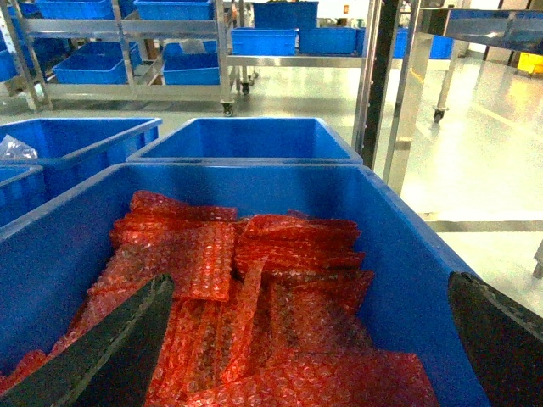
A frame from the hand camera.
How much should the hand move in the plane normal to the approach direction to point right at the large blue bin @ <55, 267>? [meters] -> 0.217m to the left; 0.131m down
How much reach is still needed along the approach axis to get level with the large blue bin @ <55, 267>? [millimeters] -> ~165mm
